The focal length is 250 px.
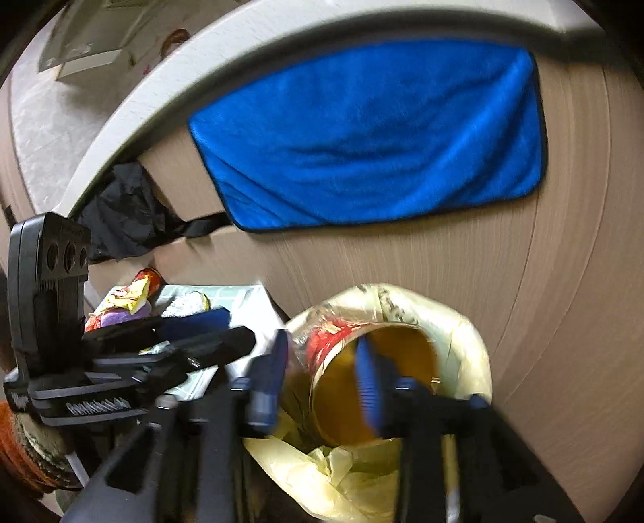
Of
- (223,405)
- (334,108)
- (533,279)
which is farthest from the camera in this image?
(533,279)

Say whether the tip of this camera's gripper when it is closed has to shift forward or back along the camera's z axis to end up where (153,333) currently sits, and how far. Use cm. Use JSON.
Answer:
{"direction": "forward", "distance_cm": 1.9}

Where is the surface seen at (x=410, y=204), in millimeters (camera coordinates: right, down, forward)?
(84, -64, 217)

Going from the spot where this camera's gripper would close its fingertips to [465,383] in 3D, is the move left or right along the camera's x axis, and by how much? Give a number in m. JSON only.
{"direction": "right", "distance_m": 0.120}

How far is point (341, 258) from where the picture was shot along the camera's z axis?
0.293 meters

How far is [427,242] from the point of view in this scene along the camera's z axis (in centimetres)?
24.9

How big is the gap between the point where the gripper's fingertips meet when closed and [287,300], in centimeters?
24.5

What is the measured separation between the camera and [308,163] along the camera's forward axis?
0.218m

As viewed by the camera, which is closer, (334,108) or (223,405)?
(223,405)

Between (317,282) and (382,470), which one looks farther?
(317,282)

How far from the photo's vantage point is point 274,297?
0.374 m

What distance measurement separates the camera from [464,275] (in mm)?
260

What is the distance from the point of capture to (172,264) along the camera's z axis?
1.325ft

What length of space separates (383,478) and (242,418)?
0.142 meters

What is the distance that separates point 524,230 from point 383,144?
0.179 metres

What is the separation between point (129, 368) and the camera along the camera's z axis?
3.15 inches

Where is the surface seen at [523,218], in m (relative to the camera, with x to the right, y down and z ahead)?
(0.214, -0.057, 0.192)

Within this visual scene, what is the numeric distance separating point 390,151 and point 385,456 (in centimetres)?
25.7

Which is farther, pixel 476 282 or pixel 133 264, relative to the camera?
pixel 133 264

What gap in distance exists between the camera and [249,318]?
32.1cm

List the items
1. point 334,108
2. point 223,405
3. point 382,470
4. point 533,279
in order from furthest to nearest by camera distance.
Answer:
point 533,279, point 334,108, point 382,470, point 223,405

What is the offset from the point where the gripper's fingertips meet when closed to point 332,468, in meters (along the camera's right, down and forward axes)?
(0.008, 0.109, 0.012)

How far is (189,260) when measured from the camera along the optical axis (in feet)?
1.252

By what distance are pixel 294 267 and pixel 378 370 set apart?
0.239 metres

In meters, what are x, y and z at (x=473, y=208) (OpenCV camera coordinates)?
(0.149, -0.062, 0.202)

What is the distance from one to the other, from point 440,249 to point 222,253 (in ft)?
0.956

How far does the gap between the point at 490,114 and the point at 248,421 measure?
256 mm
